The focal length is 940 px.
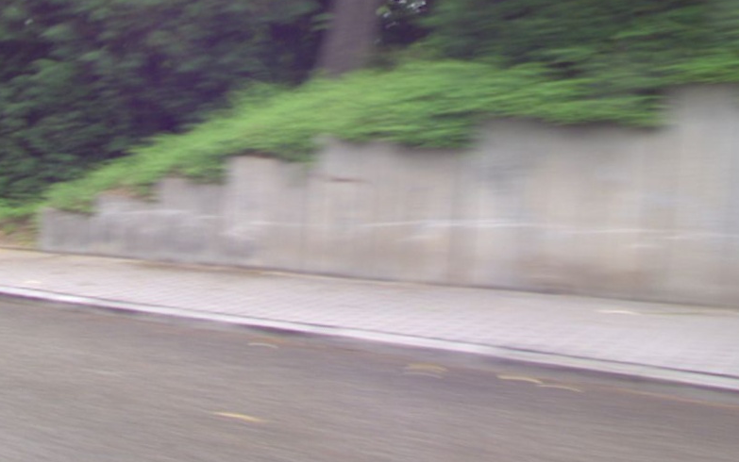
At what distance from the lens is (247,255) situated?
384 inches

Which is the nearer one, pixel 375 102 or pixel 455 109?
pixel 455 109

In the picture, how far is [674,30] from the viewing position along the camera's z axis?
25.2 feet

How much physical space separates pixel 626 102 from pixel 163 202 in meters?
5.05

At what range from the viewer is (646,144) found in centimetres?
779

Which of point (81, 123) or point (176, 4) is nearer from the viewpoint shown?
point (176, 4)

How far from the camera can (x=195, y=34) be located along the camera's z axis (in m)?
10.7

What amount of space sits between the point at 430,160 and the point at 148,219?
351 cm

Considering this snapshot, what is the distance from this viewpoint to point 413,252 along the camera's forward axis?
885cm

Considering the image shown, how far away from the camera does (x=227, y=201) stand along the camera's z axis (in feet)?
32.4

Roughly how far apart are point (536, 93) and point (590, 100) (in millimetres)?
480

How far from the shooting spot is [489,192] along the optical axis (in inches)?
333

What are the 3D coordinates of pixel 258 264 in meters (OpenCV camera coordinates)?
(-1.15, 0.34, 9.74)

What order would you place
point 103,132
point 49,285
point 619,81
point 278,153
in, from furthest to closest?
point 103,132 > point 278,153 > point 49,285 > point 619,81

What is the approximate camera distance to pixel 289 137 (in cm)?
952

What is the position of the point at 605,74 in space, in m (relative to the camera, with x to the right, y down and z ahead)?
(1.85, -1.23, 7.89)

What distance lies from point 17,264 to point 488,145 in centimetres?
562

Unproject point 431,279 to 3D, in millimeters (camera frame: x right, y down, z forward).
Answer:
(529, 414, 8797)

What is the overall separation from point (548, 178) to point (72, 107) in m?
6.49

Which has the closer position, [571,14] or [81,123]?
[571,14]

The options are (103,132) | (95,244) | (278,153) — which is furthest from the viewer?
(103,132)

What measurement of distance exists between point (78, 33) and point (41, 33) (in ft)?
3.16

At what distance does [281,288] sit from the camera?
876 cm
